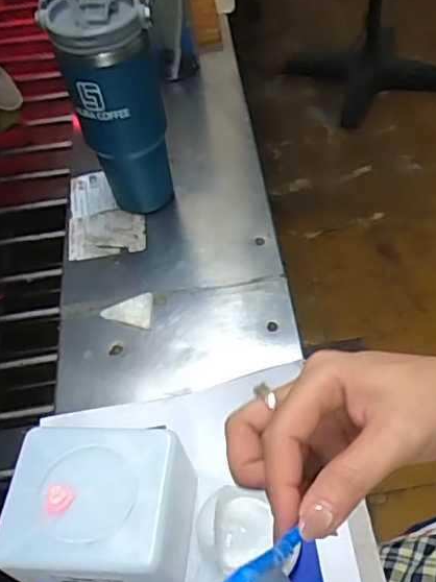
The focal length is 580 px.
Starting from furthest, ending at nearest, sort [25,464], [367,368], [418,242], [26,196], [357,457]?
[418,242] > [26,196] > [25,464] > [367,368] > [357,457]

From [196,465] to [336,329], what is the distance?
1.079 meters

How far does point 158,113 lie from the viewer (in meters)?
0.650

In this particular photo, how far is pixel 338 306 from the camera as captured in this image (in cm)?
155.0

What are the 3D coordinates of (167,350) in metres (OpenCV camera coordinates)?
(-0.049, 0.059, 0.567)

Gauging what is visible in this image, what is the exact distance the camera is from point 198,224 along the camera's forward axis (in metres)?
0.683

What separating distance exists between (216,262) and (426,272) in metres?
1.154

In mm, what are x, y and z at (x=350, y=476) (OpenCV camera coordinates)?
(55, 76, 229)

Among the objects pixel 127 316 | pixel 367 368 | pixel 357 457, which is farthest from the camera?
pixel 127 316

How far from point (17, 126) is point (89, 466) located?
66.1 cm

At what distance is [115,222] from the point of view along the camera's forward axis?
704 mm

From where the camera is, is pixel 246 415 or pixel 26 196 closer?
pixel 246 415

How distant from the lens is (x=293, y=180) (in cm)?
193.3

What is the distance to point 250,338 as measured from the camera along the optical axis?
55.8 centimetres

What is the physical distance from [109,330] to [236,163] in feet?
0.941

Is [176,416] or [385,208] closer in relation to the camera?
[176,416]

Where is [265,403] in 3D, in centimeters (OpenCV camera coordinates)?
(2.3, 5.6, 28.2)

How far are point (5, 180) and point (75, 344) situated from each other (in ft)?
1.307

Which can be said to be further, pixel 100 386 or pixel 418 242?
pixel 418 242

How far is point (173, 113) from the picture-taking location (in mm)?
854

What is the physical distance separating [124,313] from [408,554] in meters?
0.351

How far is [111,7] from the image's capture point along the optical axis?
1.876 feet

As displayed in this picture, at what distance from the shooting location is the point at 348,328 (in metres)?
1.490
